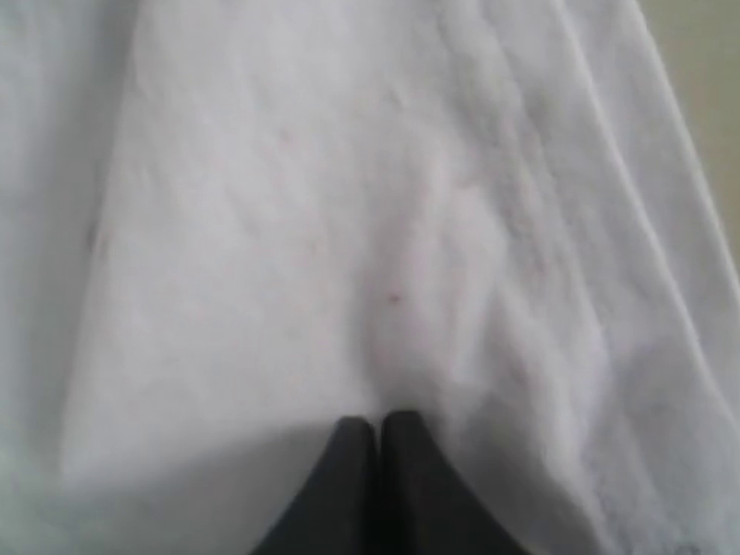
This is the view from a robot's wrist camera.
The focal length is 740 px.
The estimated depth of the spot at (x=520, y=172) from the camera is 11.4 cm.
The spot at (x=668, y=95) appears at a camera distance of 11.2 cm.
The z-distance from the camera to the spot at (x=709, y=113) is 11.0 cm.
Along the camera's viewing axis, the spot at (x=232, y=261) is 12.2 cm out.
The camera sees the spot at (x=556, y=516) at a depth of 11.4 cm.
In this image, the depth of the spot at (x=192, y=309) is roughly 12.3 cm.
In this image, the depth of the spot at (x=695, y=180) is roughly 11.0 cm.
